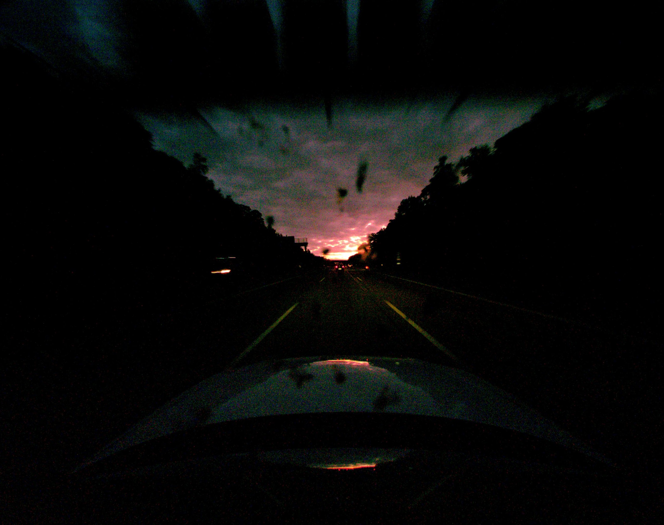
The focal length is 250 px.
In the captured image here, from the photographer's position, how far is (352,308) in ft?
26.9

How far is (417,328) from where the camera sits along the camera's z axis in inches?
220

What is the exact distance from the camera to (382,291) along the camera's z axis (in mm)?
12621

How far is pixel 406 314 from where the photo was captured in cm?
700

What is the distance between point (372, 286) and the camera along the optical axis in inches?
603

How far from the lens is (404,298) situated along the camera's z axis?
10.1m

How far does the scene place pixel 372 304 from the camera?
8.79 metres

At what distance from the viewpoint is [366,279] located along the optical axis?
850 inches

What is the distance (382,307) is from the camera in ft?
27.1

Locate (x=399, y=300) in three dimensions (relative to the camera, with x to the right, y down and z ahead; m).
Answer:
(2.43, 1.51, 9.64)

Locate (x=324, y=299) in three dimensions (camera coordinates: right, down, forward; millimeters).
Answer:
(-491, 1558, 10346)

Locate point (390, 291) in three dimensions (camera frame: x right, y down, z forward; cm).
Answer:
(274, 152, 1270)

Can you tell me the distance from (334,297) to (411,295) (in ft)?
11.2

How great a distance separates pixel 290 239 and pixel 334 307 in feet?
162
